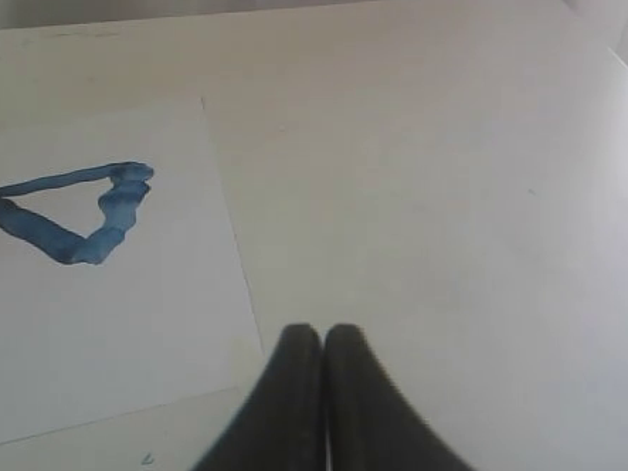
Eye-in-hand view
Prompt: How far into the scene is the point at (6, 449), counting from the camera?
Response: Somewhere near 30.8 cm.

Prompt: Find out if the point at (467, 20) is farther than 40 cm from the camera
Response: yes

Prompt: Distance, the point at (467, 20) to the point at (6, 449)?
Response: The distance is about 52.8 cm.

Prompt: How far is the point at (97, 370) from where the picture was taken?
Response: 33.8 cm from the camera.

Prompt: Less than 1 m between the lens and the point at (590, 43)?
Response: yes

